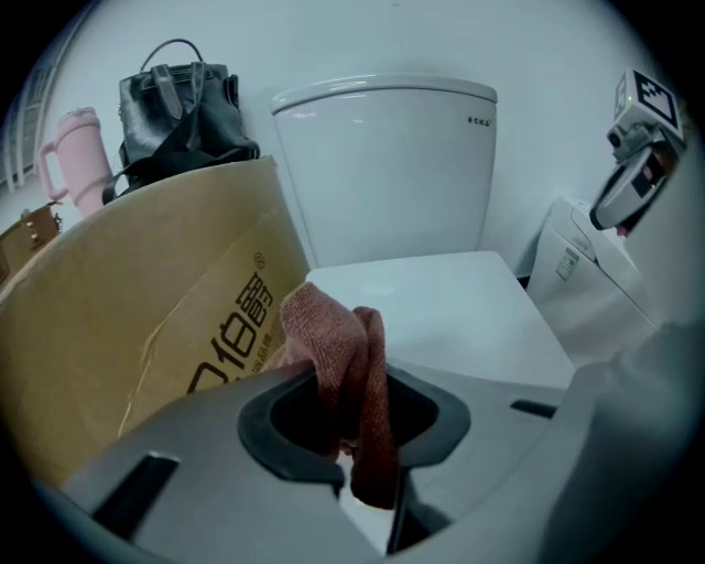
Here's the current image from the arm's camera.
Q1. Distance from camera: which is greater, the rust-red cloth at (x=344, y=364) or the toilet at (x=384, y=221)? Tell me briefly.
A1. The toilet sits farther back.

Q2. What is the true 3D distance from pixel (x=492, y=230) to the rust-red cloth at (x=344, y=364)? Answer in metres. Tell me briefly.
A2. approx 0.38 meters

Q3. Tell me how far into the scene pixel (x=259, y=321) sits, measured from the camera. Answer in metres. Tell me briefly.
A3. 0.27 meters, roughly.

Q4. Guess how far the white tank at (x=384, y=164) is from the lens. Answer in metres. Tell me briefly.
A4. 0.21 meters or so.

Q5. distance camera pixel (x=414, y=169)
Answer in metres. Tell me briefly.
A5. Around 0.21 meters.

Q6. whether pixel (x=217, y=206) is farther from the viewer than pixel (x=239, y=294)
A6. Nope

